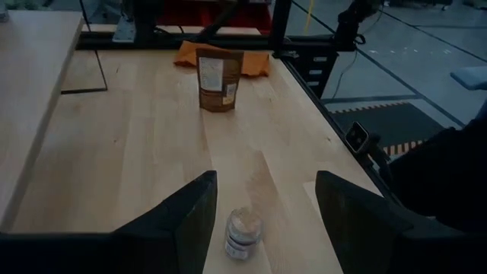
Operator: Give the two-axis move, ignoring depth, that centers the gripper on the brown pouch. I need it in mm. Just the number. Positive means left and down.
Robot: 56, -34
Operator: Is the small jar at (244, 221) left or right of the gripper, and by how much? I need it in mm. Just the number. Count left as positive.
Robot: 11
Operator: What is the depth gap between the gripper fingertips and the brown pouch, along the approach direction only? I need it in mm. Just the number.
Robot: 340
Operator: In the tool frame, what's the up-or-down component of the offset to the small jar at (244, 221) from the tool axis? I need it in mm. Just the number. Positive means down.
Robot: 112
